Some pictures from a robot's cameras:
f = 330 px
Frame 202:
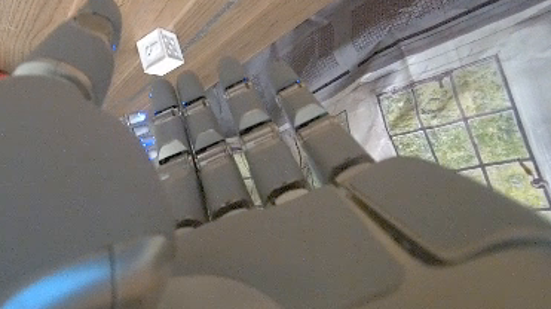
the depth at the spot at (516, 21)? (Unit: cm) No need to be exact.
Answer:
53 centimeters or so.
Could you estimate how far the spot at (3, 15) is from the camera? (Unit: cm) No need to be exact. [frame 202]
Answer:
Close to 35 centimeters.
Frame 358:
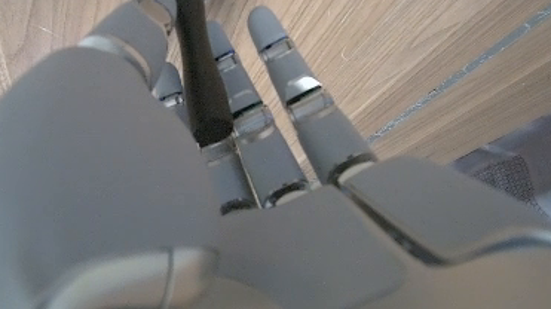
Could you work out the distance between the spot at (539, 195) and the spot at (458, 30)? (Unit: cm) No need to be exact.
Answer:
Close to 34 centimeters.
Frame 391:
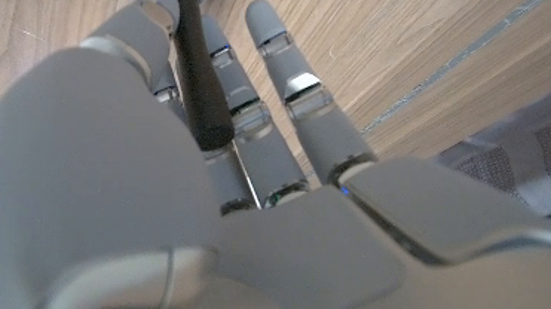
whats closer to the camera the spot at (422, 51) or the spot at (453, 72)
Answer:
The spot at (422, 51), by the look of it.
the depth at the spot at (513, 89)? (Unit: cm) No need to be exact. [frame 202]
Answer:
Around 55 centimeters.
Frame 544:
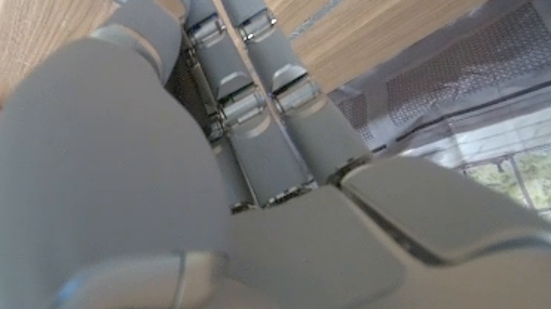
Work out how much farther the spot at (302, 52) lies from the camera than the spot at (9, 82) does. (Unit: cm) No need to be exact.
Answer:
The spot at (302, 52) is farther by 20 centimeters.
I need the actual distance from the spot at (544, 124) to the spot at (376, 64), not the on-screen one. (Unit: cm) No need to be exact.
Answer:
Looks like 25 centimeters.
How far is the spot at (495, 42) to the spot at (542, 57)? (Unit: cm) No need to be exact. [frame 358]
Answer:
Around 9 centimeters, point to point.
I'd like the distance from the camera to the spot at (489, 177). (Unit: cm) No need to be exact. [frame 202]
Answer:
Roughly 59 centimeters.
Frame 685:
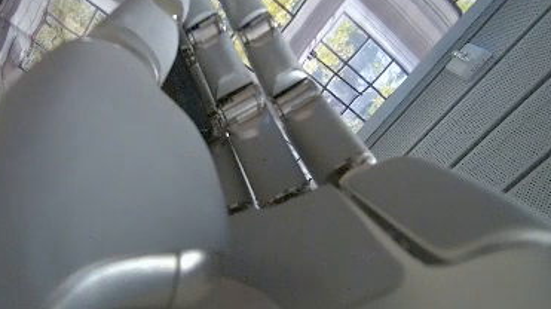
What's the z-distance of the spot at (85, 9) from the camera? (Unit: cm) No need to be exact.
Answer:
It's 46 centimeters away.
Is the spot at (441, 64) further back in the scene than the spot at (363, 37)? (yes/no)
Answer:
Yes.
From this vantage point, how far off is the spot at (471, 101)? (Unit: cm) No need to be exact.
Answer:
It's 146 centimeters away.
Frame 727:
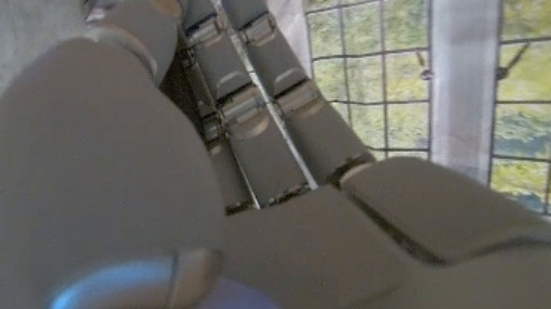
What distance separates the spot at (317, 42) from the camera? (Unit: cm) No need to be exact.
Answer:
Depth: 55 centimeters.
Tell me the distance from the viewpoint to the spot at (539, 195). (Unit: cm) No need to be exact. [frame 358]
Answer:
Roughly 57 centimeters from the viewpoint.
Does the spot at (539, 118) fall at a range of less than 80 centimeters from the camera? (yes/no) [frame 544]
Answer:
Yes.
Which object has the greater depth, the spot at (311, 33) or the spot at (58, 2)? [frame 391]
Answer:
The spot at (311, 33), I'd say.
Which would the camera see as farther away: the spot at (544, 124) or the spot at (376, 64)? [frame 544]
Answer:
The farther one is the spot at (376, 64).
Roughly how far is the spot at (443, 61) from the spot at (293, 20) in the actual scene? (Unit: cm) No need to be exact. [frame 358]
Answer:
Roughly 19 centimeters in a straight line.
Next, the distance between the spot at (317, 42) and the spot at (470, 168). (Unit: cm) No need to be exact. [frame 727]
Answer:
My estimate is 27 centimeters.
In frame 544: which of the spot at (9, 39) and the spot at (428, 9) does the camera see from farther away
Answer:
That's the spot at (428, 9).
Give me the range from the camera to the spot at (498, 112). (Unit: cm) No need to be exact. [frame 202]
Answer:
About 56 centimeters from the camera.
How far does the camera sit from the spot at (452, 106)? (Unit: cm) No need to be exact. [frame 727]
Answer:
It's about 52 centimeters away.
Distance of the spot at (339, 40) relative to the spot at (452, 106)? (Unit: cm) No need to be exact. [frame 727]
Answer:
approx 17 centimeters
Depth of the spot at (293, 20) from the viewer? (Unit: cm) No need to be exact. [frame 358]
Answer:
Somewhere near 26 centimeters.
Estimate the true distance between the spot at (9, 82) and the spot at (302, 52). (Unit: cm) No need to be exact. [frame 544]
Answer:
That's roughly 43 centimeters.
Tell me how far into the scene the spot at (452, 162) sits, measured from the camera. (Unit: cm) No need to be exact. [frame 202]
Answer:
Around 61 centimeters.
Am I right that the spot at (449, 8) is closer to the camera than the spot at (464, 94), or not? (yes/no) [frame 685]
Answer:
Yes.
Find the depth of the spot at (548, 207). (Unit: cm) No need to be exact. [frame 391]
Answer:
About 56 centimeters.
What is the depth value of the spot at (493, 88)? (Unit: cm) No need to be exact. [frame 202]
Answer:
I'd say 55 centimeters.
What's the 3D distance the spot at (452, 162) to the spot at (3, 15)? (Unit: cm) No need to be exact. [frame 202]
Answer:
About 69 centimeters apart.
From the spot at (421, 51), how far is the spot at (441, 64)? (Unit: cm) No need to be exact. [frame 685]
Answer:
roughly 107 centimeters
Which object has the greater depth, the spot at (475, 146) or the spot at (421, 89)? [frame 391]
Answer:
The spot at (475, 146) is more distant.
